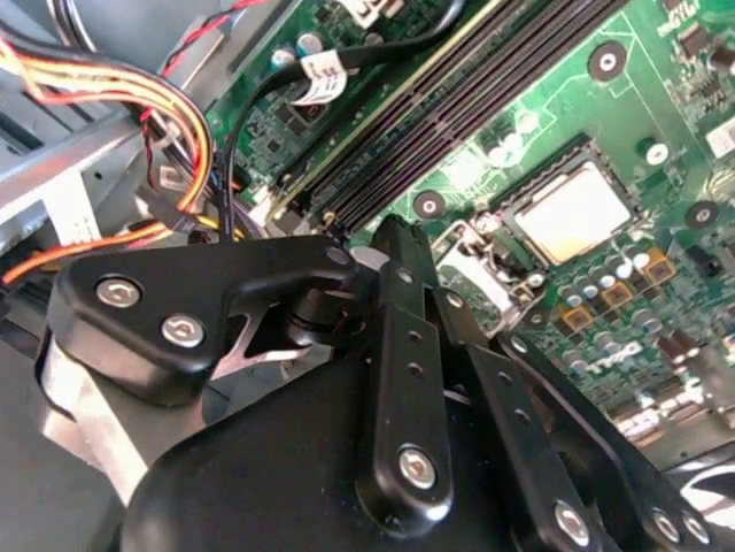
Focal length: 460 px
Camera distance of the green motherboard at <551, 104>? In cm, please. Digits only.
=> 15.3
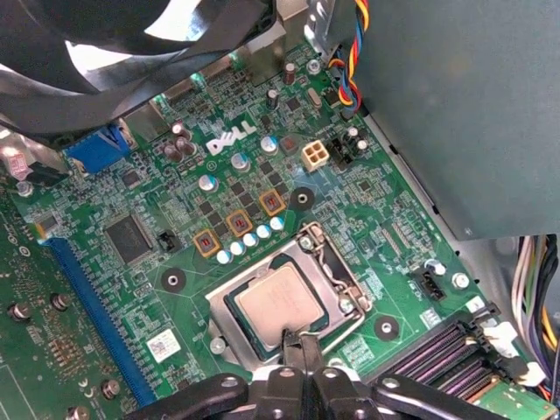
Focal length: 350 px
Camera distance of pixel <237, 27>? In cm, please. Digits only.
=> 12.0
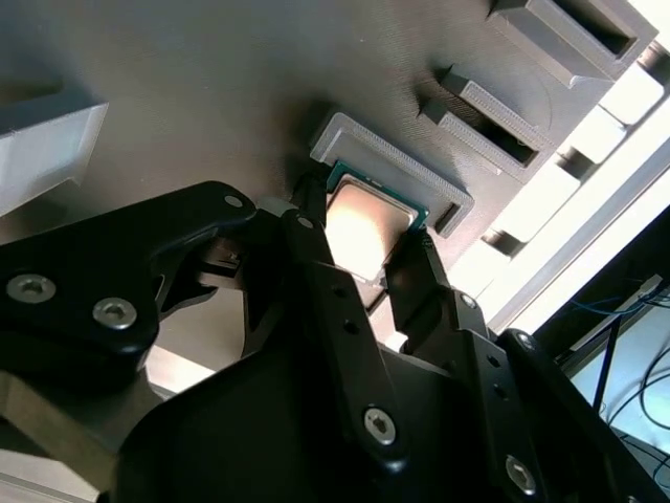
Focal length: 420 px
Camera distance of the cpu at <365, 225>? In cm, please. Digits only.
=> 14.8
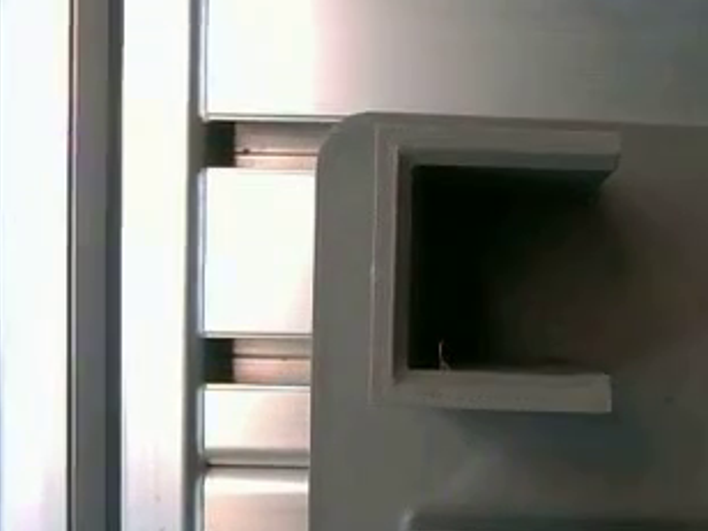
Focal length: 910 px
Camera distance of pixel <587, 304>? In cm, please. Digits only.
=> 15.8
